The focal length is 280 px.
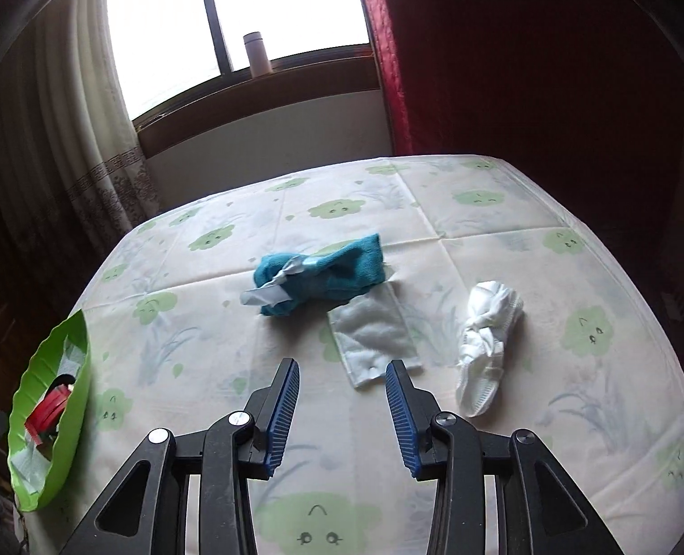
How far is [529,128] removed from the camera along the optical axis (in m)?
0.463

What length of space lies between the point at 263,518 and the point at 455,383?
139 mm

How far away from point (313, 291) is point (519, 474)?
171mm

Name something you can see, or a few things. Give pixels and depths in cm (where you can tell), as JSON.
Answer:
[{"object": "white bottle", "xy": [258, 54]}, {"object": "tray", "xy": [77, 385]}, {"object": "white knotted cloth", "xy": [488, 331], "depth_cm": 14.0}, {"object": "red curtain", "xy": [475, 71]}]

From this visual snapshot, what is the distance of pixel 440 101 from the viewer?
46.7 centimetres

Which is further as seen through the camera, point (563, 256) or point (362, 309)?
point (563, 256)

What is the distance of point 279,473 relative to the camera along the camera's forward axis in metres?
0.125

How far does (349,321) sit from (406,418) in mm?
104

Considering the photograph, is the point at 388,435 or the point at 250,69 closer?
the point at 388,435

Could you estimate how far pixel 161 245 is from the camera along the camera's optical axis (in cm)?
35.5

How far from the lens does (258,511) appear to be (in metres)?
0.107

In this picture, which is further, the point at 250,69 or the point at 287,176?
the point at 250,69

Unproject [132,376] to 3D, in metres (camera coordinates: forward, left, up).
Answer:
(0.185, 0.190, -0.086)

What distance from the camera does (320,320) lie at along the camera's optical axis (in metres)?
0.203

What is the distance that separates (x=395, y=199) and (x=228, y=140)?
66.4cm

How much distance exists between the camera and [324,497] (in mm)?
112

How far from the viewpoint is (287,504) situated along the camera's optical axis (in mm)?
110

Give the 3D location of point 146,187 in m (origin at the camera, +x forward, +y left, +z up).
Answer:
(0.709, 0.638, 0.309)
